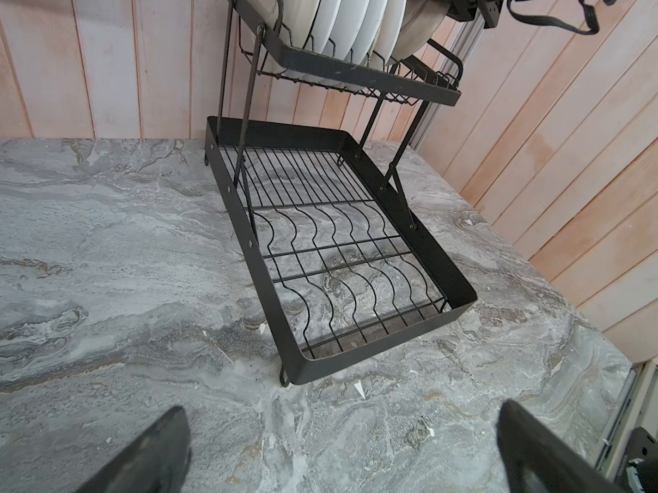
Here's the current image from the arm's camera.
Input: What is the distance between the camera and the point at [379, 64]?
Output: 13.2 inches
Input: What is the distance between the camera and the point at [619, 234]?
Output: 24.1 inches
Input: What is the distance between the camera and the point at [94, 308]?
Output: 12.9 inches
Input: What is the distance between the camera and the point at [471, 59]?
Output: 30.6 inches
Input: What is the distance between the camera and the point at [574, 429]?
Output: 16.8 inches
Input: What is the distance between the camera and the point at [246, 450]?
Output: 11.4 inches
